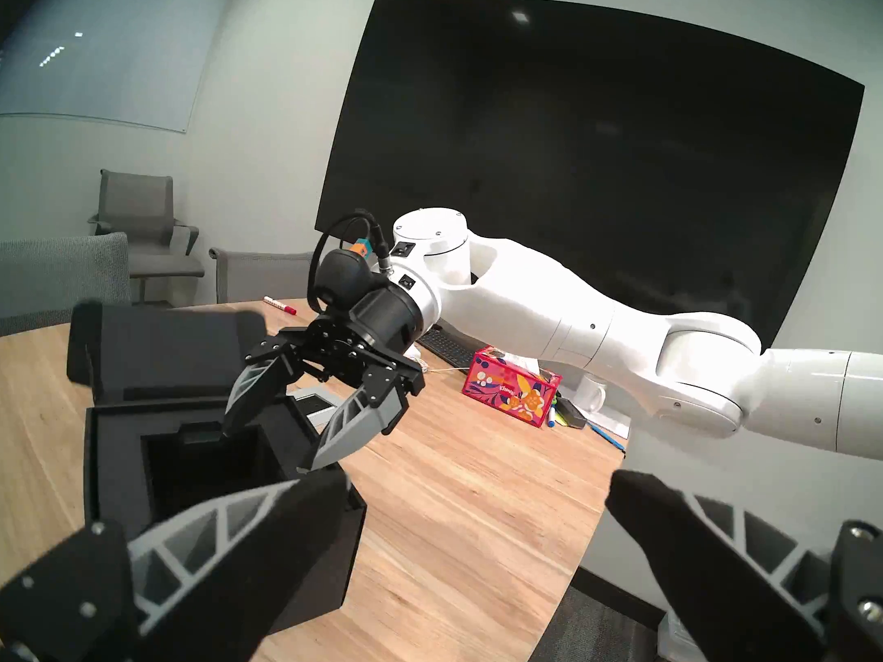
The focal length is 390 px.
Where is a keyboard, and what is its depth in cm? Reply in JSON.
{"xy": [458, 350], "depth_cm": 134.1}
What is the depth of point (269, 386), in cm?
31.3
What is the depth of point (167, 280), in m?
2.346
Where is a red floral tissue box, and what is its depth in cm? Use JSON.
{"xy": [520, 392], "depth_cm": 100.9}
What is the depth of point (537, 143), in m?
1.147
